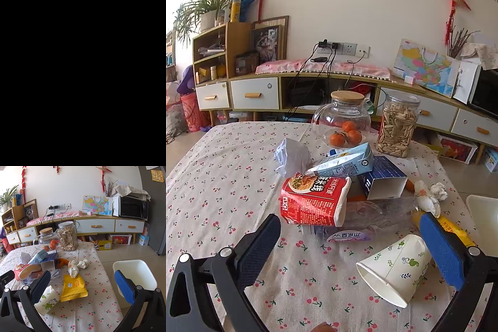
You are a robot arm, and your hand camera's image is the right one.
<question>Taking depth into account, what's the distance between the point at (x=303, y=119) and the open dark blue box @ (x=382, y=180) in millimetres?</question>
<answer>879</answer>
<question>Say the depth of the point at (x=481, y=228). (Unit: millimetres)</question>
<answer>429</answer>
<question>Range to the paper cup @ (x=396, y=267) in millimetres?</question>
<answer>162</answer>
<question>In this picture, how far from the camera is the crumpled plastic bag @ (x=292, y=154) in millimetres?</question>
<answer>306</answer>
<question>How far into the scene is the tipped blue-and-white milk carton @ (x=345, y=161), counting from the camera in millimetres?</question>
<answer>278</answer>
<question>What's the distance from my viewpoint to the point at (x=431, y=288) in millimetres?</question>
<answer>170</answer>
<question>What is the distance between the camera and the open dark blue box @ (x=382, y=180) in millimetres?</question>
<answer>255</answer>
